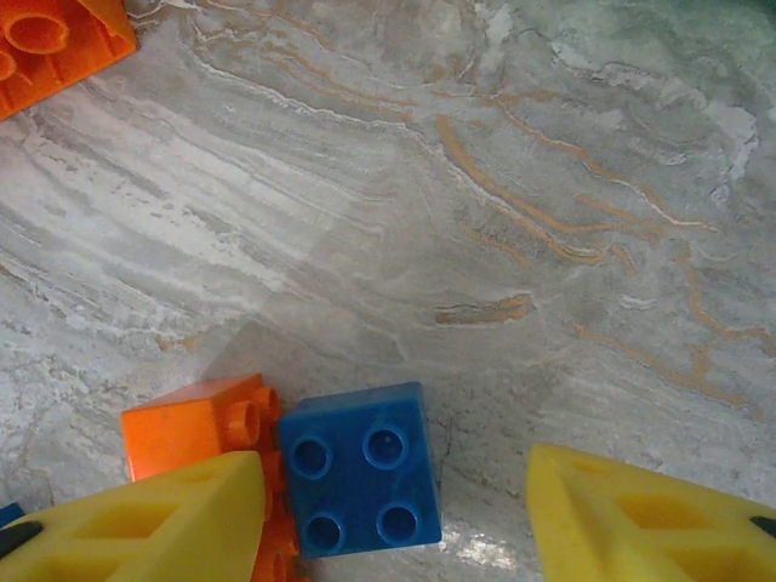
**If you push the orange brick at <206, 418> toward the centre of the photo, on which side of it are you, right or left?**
Left.

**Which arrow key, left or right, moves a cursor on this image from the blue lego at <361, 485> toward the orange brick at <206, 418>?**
Left.

